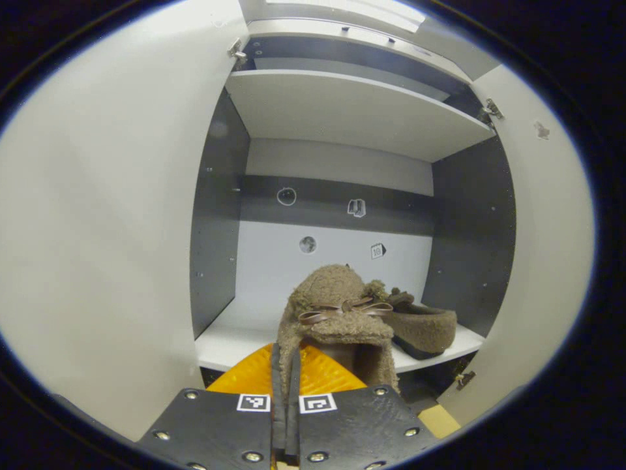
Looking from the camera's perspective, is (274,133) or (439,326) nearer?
(439,326)

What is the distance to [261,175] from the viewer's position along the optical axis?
0.440 metres

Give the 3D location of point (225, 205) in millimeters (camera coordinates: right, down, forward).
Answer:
(-153, -59, 339)

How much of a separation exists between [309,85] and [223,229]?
0.317 m

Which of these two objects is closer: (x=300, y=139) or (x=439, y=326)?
(x=439, y=326)

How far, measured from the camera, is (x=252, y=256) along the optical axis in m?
0.442

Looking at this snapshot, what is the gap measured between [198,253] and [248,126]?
1.087 feet

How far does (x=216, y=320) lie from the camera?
32.7 centimetres

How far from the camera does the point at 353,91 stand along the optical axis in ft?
0.851

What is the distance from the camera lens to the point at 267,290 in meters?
0.441

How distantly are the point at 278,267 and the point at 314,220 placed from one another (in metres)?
0.137

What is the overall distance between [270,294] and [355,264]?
20.3 cm

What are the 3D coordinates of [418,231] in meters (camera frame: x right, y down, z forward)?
(0.258, -0.010, 0.459)

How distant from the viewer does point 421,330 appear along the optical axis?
0.830 feet

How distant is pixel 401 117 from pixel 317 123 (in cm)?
17.1

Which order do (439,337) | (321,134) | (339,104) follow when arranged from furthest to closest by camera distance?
(321,134)
(339,104)
(439,337)

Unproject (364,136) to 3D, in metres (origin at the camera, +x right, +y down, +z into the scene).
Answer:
(0.123, -0.245, 0.408)

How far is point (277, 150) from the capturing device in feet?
1.450

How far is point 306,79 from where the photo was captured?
23.4cm

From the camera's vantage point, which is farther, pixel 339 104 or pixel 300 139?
pixel 300 139

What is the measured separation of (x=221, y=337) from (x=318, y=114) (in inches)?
18.99

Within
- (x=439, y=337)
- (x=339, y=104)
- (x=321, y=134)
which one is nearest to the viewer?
(x=439, y=337)

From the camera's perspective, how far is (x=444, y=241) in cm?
44.9
